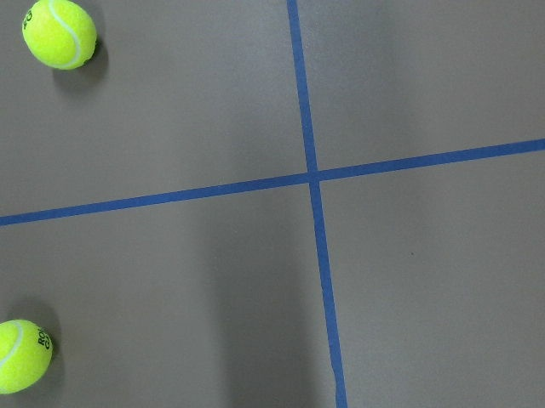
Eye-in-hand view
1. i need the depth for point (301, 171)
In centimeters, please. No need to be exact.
39 centimeters.
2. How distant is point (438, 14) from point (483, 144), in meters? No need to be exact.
0.13 meters.
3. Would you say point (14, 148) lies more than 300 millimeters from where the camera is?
Yes.
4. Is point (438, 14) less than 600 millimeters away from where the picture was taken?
Yes.
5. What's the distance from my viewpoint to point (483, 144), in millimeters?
359 millimeters.
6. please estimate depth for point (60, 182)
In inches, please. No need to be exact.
17 inches.
